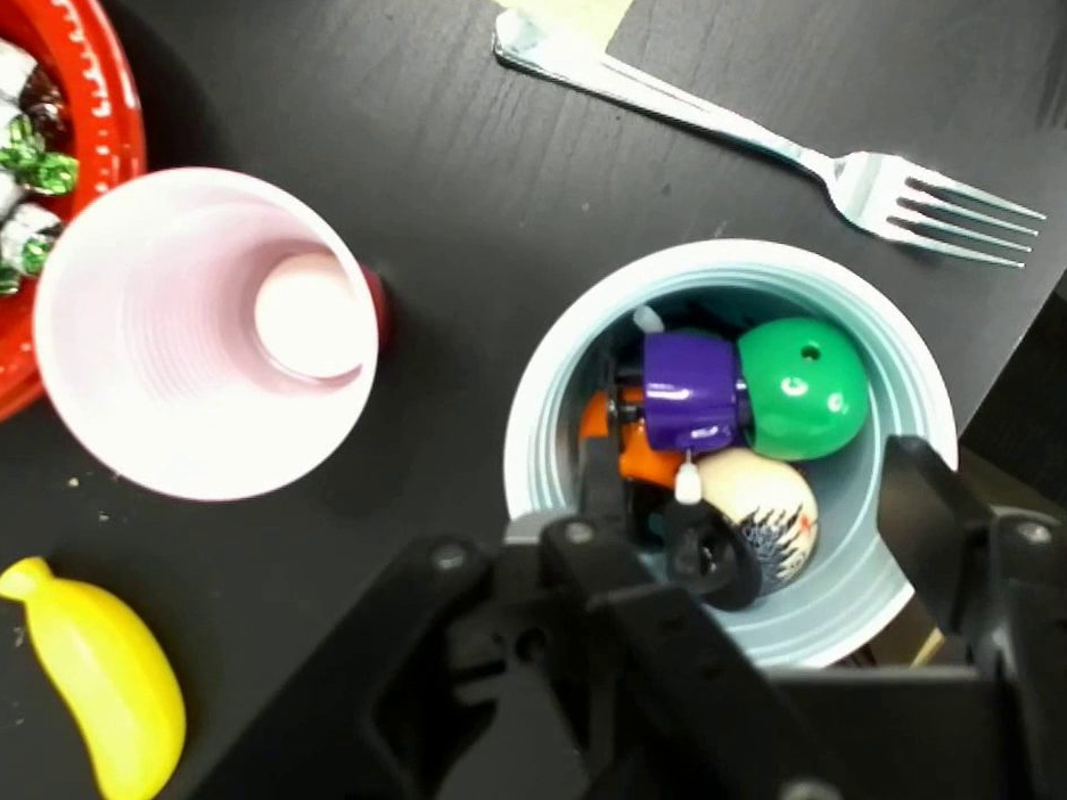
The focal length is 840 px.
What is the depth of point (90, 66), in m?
0.236
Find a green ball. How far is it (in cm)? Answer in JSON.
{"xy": [804, 374], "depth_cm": 18.5}
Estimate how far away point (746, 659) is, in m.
0.090
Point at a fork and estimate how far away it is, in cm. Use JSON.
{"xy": [886, 192], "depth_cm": 28.6}
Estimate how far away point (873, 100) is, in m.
0.287
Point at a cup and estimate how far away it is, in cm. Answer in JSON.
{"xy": [212, 425], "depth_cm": 23.0}
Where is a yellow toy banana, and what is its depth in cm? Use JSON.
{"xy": [96, 647], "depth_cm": 28.2}
